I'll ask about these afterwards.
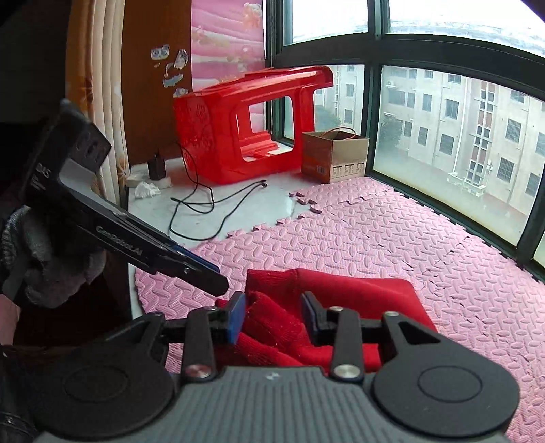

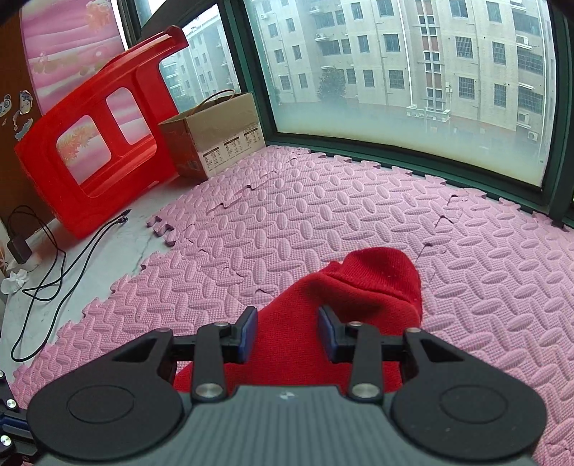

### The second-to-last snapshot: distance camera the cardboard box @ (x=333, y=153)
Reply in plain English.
It's roughly 699 mm from the lens.

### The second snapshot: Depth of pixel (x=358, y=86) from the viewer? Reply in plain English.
Approximately 392 mm.

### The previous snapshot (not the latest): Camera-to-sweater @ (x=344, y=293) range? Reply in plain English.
228 mm from the camera.

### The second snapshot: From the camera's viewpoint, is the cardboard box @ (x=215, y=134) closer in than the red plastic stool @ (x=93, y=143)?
Yes

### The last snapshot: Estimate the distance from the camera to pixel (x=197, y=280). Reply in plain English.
That's 278 mm.

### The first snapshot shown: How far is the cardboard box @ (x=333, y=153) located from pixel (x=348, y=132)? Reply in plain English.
roughly 236 mm

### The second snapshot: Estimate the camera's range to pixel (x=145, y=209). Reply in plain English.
About 490 mm from the camera.

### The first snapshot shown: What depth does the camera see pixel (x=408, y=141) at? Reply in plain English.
Depth: 669 mm.

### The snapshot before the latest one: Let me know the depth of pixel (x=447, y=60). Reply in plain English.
About 411 mm.

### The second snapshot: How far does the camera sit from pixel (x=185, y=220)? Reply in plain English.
Estimated at 386 mm.

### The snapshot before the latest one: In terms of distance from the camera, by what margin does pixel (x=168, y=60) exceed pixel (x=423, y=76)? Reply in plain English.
Pixel (x=168, y=60) sits 257 mm further back.

